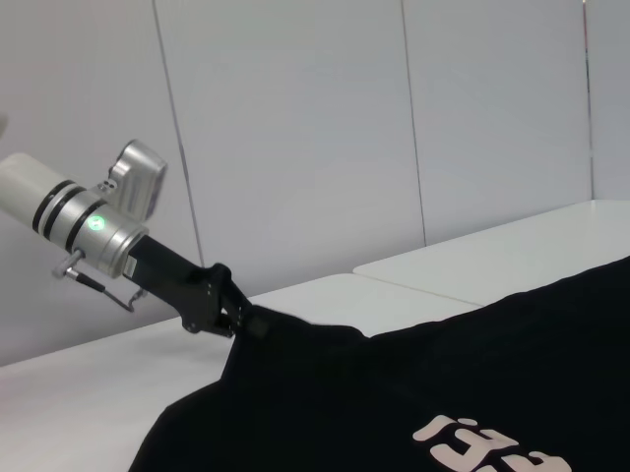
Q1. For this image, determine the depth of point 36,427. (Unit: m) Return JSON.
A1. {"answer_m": 0.540}

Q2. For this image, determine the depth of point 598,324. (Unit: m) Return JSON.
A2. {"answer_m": 0.576}

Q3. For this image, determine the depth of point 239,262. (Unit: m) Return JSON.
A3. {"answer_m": 0.911}

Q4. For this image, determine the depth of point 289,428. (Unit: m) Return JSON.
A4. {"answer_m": 0.447}

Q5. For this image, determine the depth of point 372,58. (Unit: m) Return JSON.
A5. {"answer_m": 0.968}

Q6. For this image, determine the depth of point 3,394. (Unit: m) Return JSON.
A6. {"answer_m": 0.627}

